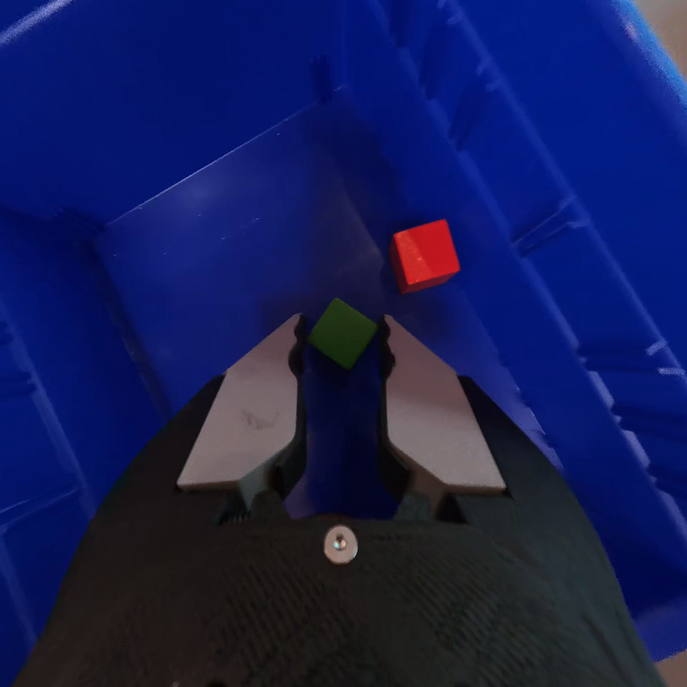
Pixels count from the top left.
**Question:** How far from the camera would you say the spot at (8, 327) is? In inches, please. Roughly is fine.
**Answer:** The camera is 5 in from the spot at (8, 327).

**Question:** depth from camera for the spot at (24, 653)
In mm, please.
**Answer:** Its depth is about 84 mm.

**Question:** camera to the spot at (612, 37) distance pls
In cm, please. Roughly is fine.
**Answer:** About 6 cm.

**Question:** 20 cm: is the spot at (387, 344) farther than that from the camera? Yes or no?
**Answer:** no

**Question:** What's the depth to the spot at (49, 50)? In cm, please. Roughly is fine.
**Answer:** About 10 cm from the camera.

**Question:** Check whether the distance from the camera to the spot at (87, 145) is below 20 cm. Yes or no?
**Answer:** yes

